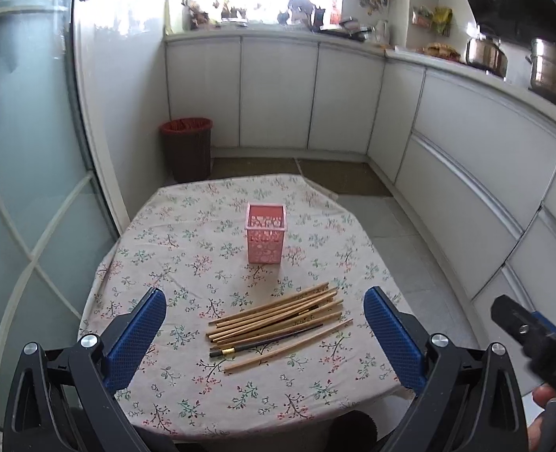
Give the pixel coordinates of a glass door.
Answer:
[10,181]

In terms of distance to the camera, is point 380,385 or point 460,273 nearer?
point 380,385

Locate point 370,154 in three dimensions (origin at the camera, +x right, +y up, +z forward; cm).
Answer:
(58.5, 44.2, 140.5)

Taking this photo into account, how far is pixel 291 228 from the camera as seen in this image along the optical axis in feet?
1.922

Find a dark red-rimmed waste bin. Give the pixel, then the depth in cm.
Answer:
[188,148], 103.5 cm

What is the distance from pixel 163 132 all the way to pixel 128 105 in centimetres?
30.6

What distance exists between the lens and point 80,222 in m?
0.373

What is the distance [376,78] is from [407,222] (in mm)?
822

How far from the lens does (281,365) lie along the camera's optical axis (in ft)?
1.103

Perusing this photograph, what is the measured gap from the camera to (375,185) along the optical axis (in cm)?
132.0

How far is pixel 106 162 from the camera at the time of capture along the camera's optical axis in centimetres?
44.6

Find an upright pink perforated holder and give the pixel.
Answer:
(265, 239)

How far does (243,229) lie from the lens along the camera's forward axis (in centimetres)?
56.9

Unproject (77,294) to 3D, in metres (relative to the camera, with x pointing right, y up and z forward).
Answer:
(-0.382, -0.135, 0.336)

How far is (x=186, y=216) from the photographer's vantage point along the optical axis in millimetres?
589

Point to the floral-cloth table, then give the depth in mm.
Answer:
(172, 248), 501 mm

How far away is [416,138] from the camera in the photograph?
936 mm

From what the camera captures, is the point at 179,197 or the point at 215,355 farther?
the point at 179,197

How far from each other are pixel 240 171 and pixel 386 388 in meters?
1.210

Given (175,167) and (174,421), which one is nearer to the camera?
(174,421)

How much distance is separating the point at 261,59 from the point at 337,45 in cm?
41.1
